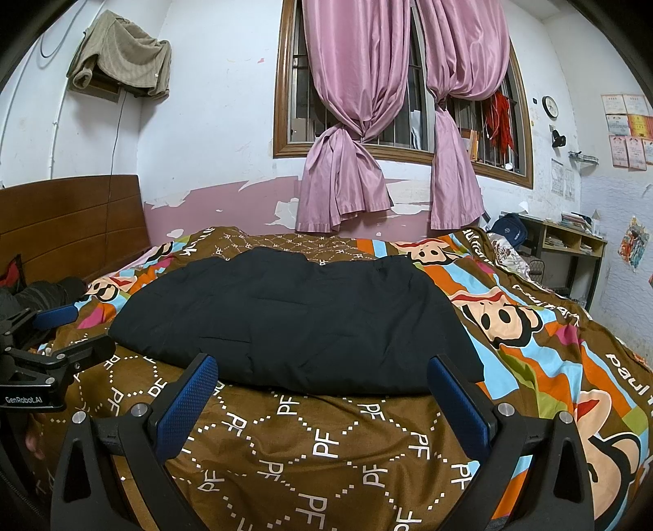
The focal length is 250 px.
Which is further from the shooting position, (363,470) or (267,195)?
(267,195)

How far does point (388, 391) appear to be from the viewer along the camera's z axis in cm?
24.9

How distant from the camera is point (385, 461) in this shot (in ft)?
0.660

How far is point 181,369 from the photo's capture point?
280 millimetres

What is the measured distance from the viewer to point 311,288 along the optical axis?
1.088ft

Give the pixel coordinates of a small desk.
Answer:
[571,241]

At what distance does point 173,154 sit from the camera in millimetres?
1136

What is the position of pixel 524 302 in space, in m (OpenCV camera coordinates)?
(0.682, 0.065, 0.641)

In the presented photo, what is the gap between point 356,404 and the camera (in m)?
0.263

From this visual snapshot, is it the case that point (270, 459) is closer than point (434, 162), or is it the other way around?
point (270, 459)

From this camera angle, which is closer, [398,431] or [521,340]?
[398,431]

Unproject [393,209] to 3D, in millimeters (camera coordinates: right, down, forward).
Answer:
(387, -409, 1300)

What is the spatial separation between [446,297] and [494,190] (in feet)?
4.708

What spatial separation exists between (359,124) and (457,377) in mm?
1378

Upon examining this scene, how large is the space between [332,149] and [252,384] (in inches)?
46.20

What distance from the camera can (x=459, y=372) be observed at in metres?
0.085

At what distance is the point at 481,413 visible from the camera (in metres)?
0.061

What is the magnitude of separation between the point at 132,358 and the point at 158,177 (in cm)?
137.4
